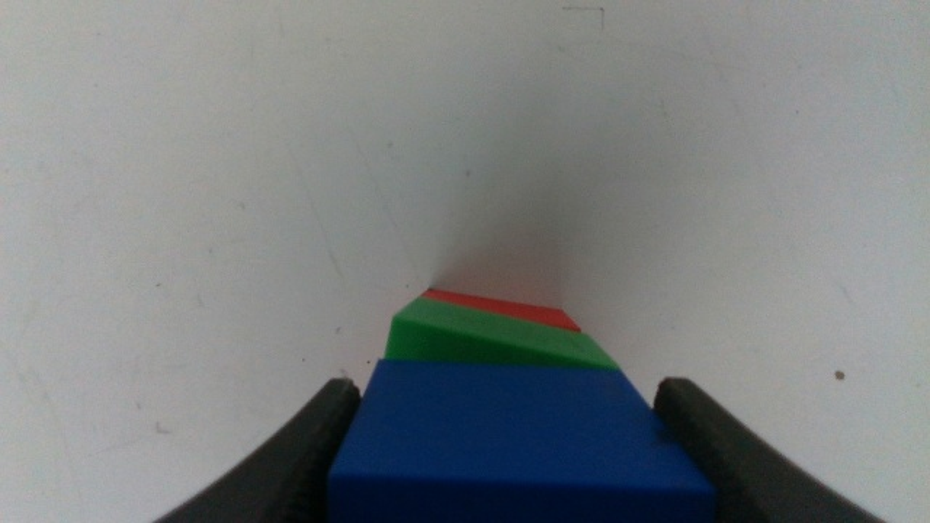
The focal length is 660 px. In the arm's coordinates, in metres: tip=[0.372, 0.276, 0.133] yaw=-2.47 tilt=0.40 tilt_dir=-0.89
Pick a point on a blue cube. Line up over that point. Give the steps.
Blue cube: pixel (519, 445)
Where the gripper would land: (496, 442)
Gap right in the picture ≈ 0.003 m
Gap up in the picture ≈ 0.003 m
Picture right, in the arm's axes = (cos(yaw), sin(yaw)) = (cos(-2.47), sin(-2.47)) = (-0.783, -0.622)
Picture up, in the arm's axes = (-sin(yaw), cos(yaw)) = (0.622, -0.783)
Move = gap right × picture right + gap up × picture up = 0.003 × (-0.783, -0.622) + 0.003 × (0.622, -0.783) = (0.000, -0.004) m
Goal = tip + move = (0.372, 0.276) + (0.000, -0.004) = (0.372, 0.272) m
Length of the move = √(0.000² + (-0.004)²) = 0.004 m
Already lined up (within 0.02 m)? 0.004 < 0.02, so yes
